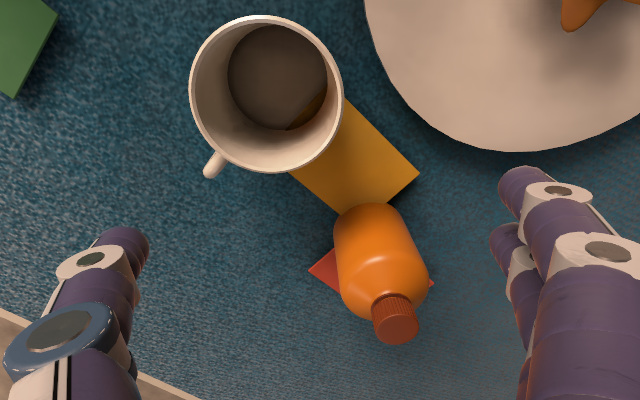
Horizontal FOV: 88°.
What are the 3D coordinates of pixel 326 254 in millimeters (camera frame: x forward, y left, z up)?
(384, -7, -63)

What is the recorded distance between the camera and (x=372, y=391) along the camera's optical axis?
52.4 cm

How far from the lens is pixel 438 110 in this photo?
29.6 centimetres

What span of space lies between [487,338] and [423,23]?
0.428 m

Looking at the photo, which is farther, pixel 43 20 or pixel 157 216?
pixel 157 216

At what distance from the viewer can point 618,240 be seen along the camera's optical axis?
0.232ft

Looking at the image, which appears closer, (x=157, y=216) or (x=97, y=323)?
(x=97, y=323)

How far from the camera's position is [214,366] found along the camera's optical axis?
1.583ft

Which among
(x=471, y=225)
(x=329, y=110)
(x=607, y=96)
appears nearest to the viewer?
(x=329, y=110)

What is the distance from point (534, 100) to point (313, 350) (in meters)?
0.403

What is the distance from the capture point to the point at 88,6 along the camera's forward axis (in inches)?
10.58

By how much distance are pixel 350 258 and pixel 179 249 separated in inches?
8.25

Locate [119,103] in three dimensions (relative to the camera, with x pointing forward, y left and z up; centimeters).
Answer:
(30.5, 18.3, 8.8)

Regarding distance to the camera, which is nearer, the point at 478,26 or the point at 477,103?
the point at 478,26

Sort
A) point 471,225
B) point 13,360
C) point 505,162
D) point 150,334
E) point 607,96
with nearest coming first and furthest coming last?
point 13,360 < point 607,96 < point 505,162 < point 471,225 < point 150,334

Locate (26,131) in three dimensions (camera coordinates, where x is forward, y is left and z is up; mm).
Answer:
(314, 276, 64)

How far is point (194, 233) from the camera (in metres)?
0.374

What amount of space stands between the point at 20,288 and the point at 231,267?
25.7 cm

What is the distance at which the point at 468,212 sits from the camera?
374 mm

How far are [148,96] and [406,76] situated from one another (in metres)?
0.230

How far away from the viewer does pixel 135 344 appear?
455 millimetres

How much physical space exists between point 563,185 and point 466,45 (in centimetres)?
21.2

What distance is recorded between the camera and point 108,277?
95mm
